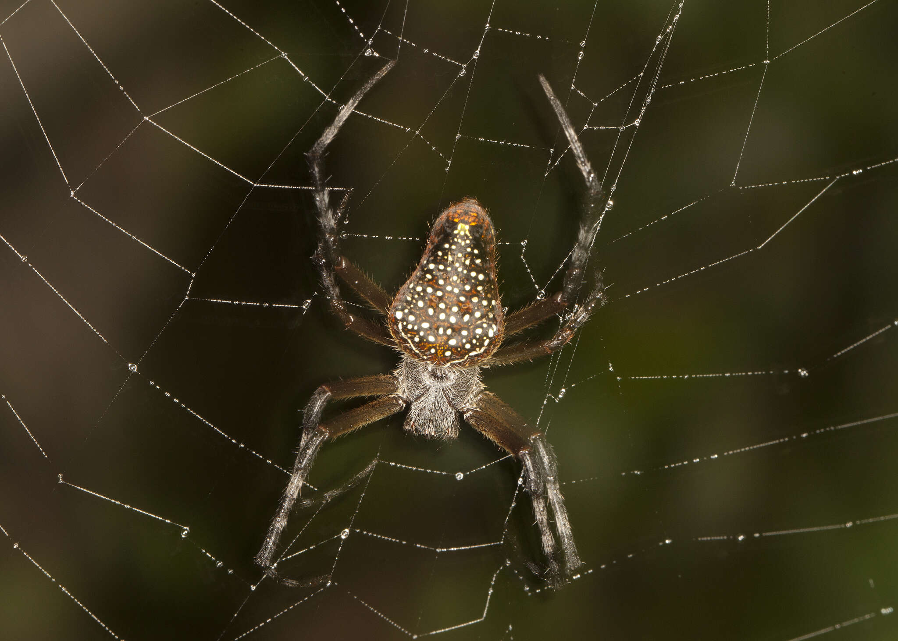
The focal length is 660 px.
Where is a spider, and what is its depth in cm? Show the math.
Location: (448, 341)
Endpoints: (390, 61), (549, 578)
Apparent span = sqrt((549 - 390)^2 + (578 - 61)^2) = 541 px
Physical span ≈ 3.6 cm
Depth = focal length * physical span / apparent span = 660 * 3.6 / 541 = 4.4 cm
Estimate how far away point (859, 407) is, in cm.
5.0
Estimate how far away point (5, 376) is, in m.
0.042
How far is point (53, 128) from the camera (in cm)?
3.8
